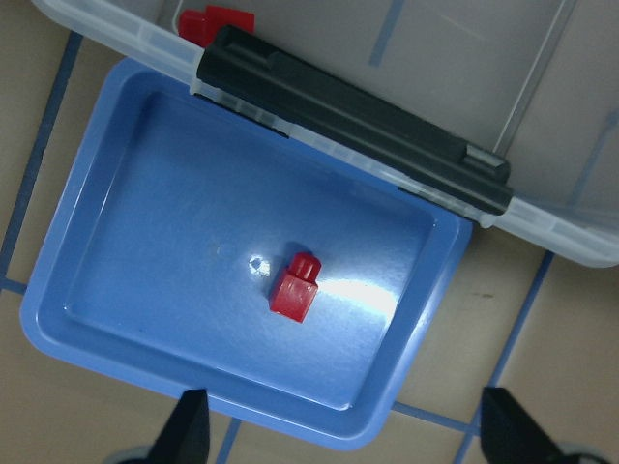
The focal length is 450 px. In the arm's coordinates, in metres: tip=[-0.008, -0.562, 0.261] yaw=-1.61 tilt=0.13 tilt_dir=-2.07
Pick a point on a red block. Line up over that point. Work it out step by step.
Red block: at (296, 287)
Spot straight below the gripper: (294, 253)
Error right in the image ≈ 0.000 m
Error up in the image ≈ -0.027 m
Image right, in the arm's axes = (cos(yaw), sin(yaw)) = (cos(-1.61), sin(-1.61)) = (-0.039, -0.999)
Image up, in the arm's axes = (-sin(yaw), cos(yaw)) = (0.999, -0.039)
Move = error right × image right + error up × image up = 0.000 × (-0.039, -0.999) + (-0.027) × (0.999, -0.039) = (-0.027, 0.001) m
New position = tip + move = (-0.008, -0.562) + (-0.027, 0.001) = (-0.035, -0.561) m
Distance to move = √((-0.027)² + 0.001²) = 0.027 m
Lined up before the move (within 0.02 m)? 0.027 ≥ 0.02, so no
